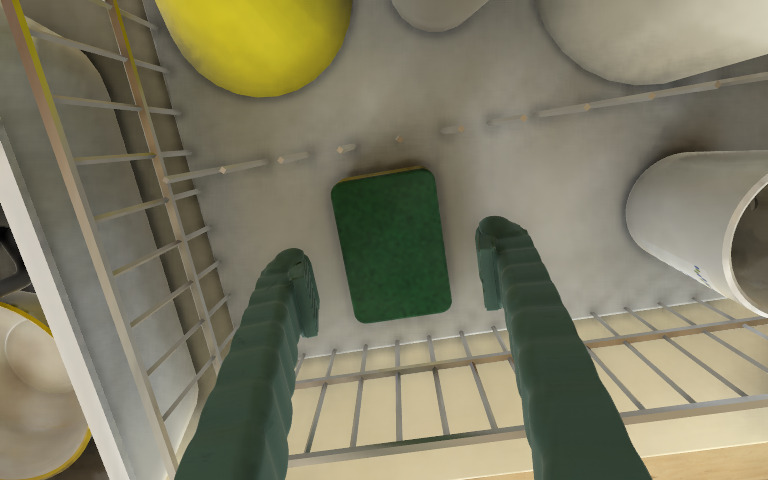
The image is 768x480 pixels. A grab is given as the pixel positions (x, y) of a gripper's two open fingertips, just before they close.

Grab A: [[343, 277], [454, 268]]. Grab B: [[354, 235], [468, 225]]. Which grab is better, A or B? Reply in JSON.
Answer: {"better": "A", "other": "finger_hits_object"}

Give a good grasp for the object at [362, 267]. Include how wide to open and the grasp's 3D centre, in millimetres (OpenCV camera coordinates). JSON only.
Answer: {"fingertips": [[331, 250], [455, 230]], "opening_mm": 87, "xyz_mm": [6, 0, 283]}

